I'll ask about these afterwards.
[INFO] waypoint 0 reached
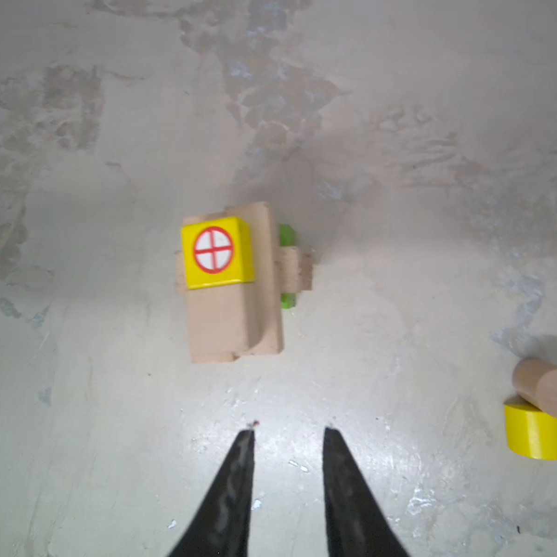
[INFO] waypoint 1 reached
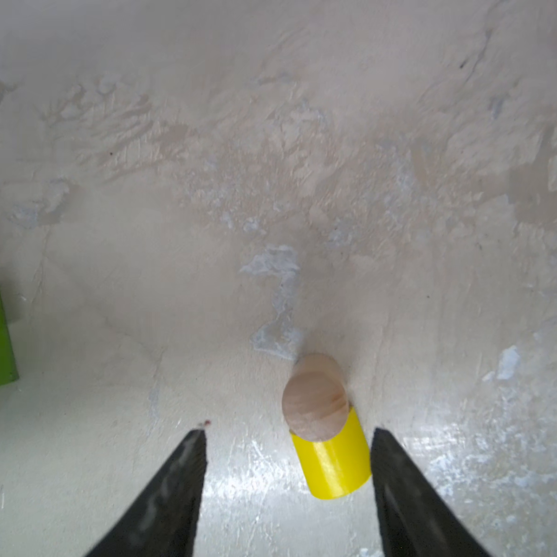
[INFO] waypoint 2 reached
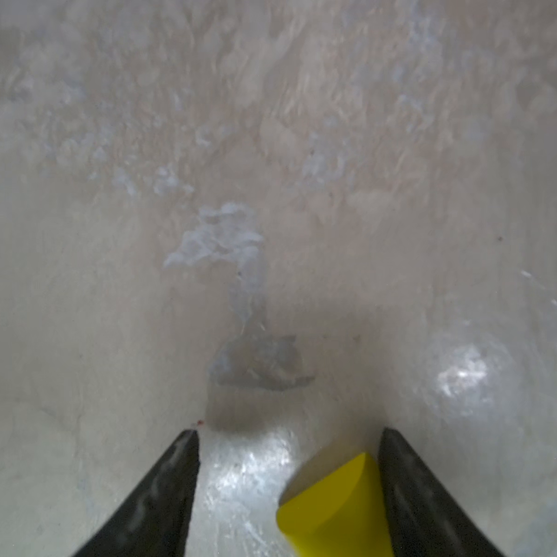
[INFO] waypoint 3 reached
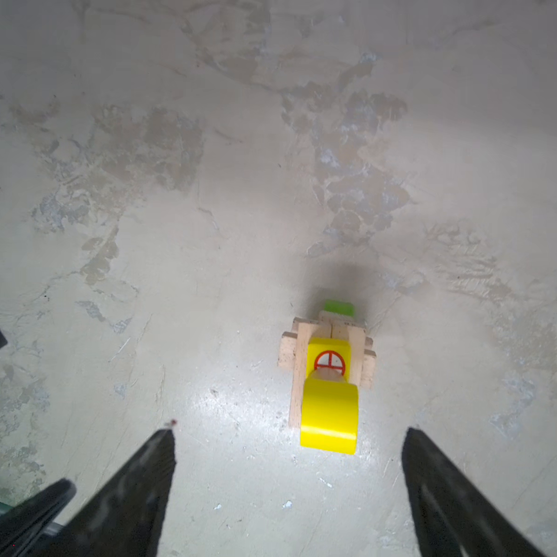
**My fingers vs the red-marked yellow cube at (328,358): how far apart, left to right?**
2.8 cm right

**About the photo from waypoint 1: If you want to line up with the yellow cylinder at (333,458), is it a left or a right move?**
Right

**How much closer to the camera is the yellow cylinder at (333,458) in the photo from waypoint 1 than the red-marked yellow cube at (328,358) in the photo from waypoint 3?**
6.3 cm

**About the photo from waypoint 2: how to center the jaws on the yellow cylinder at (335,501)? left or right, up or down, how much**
1.4 cm right, then 0.7 cm down

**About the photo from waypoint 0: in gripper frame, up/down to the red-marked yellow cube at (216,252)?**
3.0 cm up

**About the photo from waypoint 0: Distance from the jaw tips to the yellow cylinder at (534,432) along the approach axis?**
Around 8.2 cm

